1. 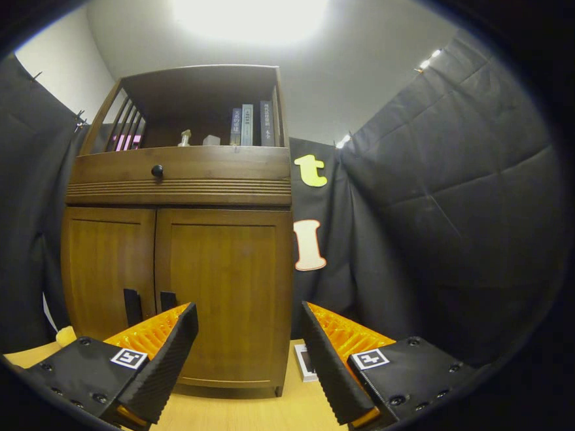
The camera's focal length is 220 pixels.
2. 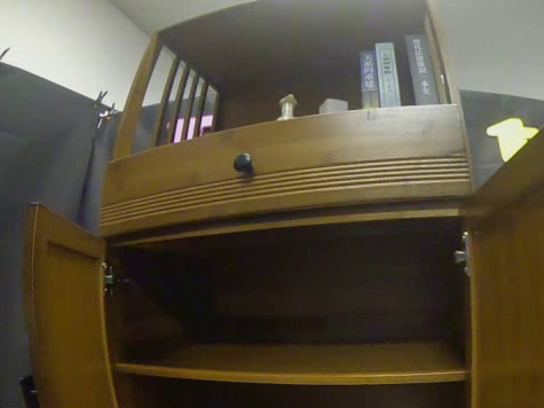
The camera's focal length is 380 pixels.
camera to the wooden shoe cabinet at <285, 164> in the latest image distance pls 0.50 meters
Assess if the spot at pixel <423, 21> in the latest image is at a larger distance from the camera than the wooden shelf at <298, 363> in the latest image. Yes
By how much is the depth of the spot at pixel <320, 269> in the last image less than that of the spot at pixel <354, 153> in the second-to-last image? 0.54 meters
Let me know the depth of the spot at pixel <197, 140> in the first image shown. 0.81 meters
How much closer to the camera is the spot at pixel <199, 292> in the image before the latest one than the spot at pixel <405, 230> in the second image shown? 0.15 meters
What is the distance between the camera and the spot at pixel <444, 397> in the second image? 0.62 meters
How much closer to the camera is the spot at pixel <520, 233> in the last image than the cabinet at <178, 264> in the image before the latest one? 0.14 meters
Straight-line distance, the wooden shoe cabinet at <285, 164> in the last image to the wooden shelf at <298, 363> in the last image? 0.32 meters
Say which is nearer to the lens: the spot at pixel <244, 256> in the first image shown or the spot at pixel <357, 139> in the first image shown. The spot at pixel <244, 256> in the first image shown
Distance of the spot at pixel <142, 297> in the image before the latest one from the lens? 0.33 meters
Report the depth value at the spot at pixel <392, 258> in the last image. 0.75 meters
